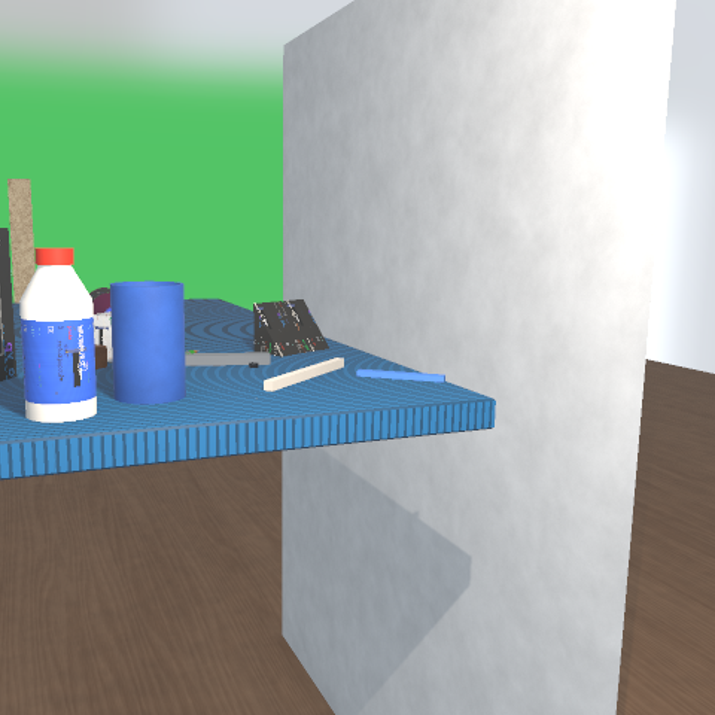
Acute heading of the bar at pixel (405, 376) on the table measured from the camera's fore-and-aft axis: 75 deg
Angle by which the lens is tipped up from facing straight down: 80 deg
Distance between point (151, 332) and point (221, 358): 0.207 m
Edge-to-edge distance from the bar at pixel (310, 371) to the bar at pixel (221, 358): 0.070 m
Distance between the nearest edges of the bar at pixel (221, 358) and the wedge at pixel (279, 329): 0.038 m
